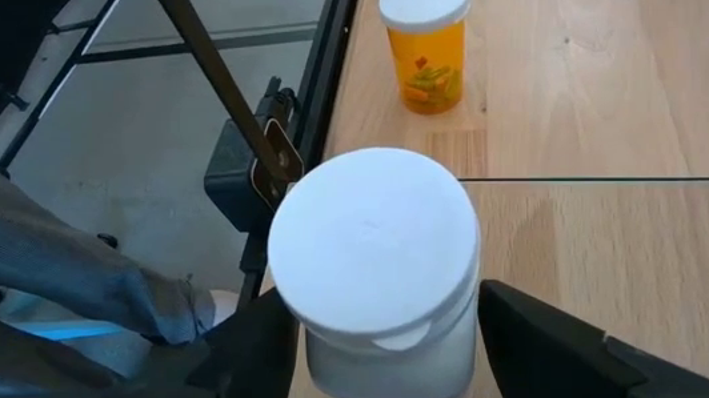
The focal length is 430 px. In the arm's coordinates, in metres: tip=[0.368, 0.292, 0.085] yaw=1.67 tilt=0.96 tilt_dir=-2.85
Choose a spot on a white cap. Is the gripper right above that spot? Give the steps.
White cap: at (372, 284)
Going straight down, the gripper lands at: (399, 295)
Gap right in the picture ~ 0.002 m
Gap up in the picture ~ -0.014 m (measured parallel to the ground, though from here the point appears above the landing spot)
Picture right, in the arm's axes = (cos(yaw), sin(yaw)) = (cos(1.67), sin(1.67)) = (-0.099, 0.995)
Picture up, in the arm's axes = (-sin(yaw), cos(yaw)) = (-0.995, -0.099)
Move = gap right * picture right + gap up * picture up = 0.002 * (-0.099, 0.995) + (-0.014) * (-0.995, -0.099) = (0.014, 0.003) m
Goal = tip + move = (0.368, 0.292) + (0.014, 0.003) = (0.382, 0.295) m
Distance to move = sqrt(0.014**2 + 0.003**2) = 0.014 m
Lined up (within 0.02 m)? 0.014 < 0.02, so yes
